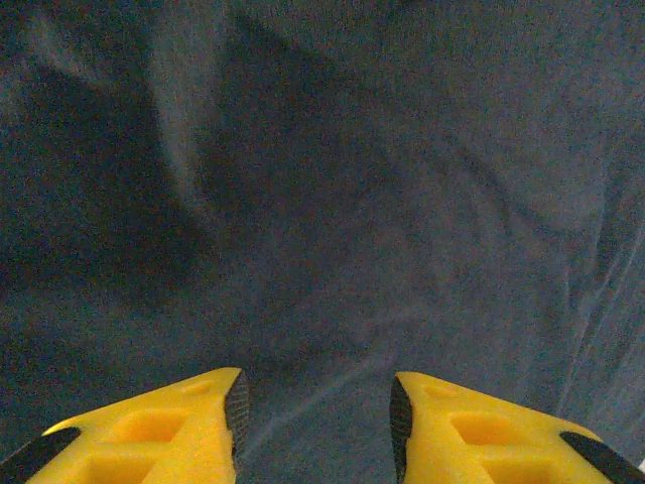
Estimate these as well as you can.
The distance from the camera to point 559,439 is 62 millimetres.
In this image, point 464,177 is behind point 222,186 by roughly 49 millimetres.
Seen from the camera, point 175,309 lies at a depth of 129 millimetres.
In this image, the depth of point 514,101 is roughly 171 millimetres.
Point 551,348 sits 268 millimetres from the camera.
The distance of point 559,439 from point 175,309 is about 109 millimetres.
